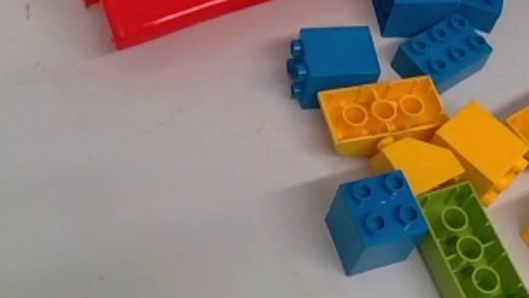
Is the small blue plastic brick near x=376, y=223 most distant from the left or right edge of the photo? left
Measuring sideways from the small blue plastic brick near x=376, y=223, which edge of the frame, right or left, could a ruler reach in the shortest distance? right
